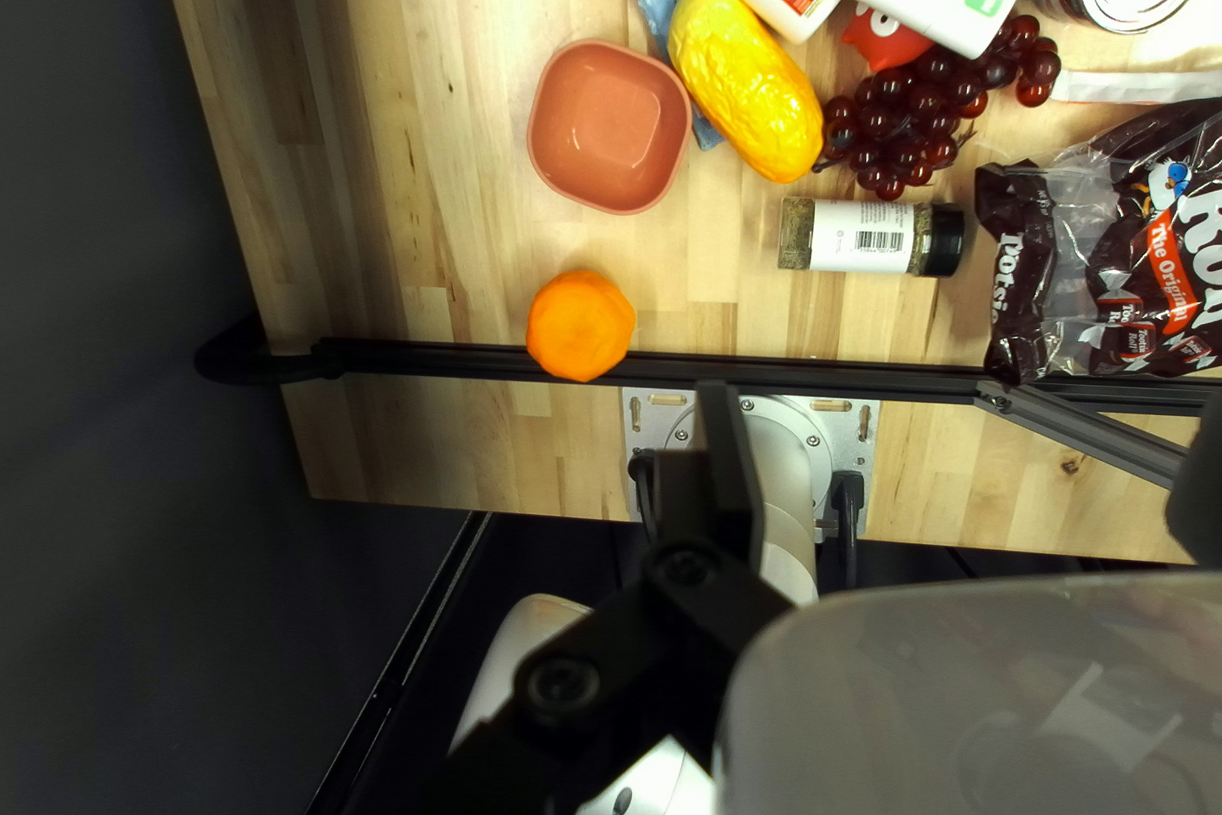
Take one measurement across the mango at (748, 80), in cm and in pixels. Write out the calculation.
Physical size ≈ 5.4 cm
Endpoints: (705, 116), (784, 51)
Size in the image = sqrt((784 - 705)^2 + (116 - 51)^2) = 102 px
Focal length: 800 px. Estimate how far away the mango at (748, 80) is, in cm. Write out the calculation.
Depth = focal length * physical size / size in the image = 800 * 5.4 / 102 = 42.4 cm
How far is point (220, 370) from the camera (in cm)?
59.3
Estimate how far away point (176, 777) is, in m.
0.593
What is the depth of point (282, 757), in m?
0.721
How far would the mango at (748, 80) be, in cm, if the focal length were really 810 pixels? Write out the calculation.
Depth = focal length * physical size / size in the image = 810 * 5.4 / 102 = 42.9 cm
